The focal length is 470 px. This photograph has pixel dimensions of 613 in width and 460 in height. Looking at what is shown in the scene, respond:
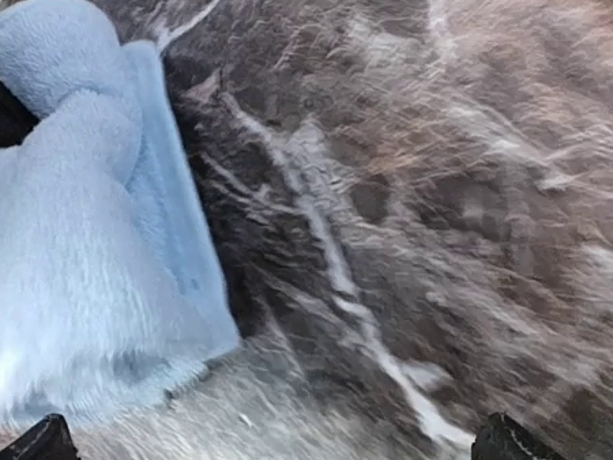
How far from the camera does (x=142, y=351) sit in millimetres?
114

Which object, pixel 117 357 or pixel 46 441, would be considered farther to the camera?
pixel 117 357

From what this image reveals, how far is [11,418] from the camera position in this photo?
0.107 meters

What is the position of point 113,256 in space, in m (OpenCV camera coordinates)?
(-0.051, 0.007, 0.117)

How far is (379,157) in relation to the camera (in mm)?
155

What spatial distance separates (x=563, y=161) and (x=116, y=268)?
139 mm

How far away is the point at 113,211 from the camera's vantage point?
0.126 metres

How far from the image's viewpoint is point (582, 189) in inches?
5.19

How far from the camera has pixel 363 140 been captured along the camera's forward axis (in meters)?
0.158

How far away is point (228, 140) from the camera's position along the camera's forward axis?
0.574 feet

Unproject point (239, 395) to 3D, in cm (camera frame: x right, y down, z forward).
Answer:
(-2.3, 5.8, 15.4)

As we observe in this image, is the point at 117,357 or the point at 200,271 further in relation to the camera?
the point at 200,271

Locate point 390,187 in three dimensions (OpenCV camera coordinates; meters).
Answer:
(0.028, -0.014, 0.152)

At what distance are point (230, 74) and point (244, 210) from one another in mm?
59

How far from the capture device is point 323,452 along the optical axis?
0.464ft

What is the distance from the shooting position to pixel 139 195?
15.3 cm

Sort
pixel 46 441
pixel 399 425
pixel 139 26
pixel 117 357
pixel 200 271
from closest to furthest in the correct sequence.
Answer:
pixel 46 441, pixel 117 357, pixel 399 425, pixel 200 271, pixel 139 26

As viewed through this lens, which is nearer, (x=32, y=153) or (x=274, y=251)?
(x=32, y=153)

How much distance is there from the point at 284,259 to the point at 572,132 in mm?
107

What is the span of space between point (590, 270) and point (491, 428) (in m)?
0.066

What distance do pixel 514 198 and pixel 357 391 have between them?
0.258ft

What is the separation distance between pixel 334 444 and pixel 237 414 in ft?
0.116

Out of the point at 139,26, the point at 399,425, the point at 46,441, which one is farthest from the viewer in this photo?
the point at 139,26
